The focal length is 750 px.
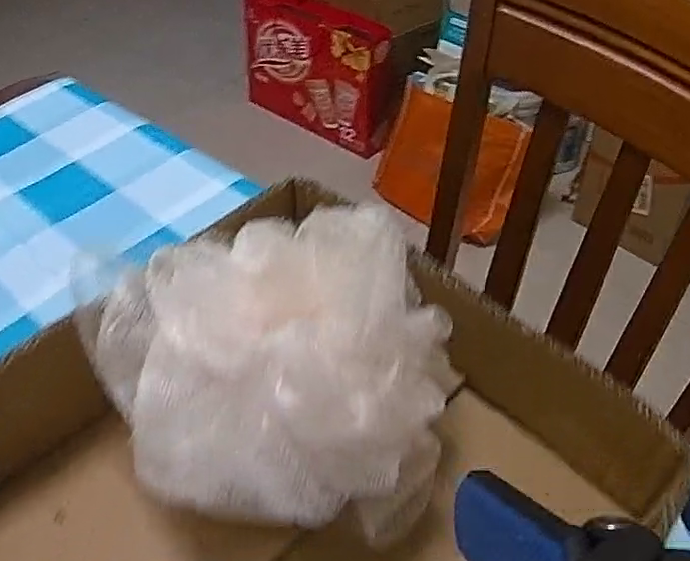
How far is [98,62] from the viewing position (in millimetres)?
2152

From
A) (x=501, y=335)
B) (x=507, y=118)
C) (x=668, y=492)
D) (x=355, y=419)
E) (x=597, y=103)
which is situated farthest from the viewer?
(x=507, y=118)

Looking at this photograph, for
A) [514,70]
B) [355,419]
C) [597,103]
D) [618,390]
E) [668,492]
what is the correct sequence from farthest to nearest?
[514,70] → [597,103] → [618,390] → [668,492] → [355,419]

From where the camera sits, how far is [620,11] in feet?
1.86

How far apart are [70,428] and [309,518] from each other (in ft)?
0.47

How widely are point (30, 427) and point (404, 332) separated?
17.6 centimetres

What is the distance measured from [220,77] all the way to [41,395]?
1.88m

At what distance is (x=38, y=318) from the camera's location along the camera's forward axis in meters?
0.41

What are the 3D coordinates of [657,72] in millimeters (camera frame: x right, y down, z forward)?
(264, -170, 567)

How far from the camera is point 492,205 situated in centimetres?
157.0

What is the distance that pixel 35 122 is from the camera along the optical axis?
56.5cm

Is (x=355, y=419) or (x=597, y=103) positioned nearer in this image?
(x=355, y=419)

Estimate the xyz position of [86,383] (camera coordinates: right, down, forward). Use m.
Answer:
(-0.120, 0.048, 0.332)

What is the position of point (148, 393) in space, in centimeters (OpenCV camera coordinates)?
(-7.0, 4.1, 26.0)

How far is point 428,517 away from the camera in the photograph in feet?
1.05

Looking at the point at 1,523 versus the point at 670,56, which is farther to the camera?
the point at 670,56

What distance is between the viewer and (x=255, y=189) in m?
0.50

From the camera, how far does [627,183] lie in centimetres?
63.3

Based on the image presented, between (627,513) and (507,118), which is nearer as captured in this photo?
(627,513)

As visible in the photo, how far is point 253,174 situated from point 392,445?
151.9cm

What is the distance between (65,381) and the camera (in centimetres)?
32.1

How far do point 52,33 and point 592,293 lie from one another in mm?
2201

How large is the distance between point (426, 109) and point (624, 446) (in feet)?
4.29
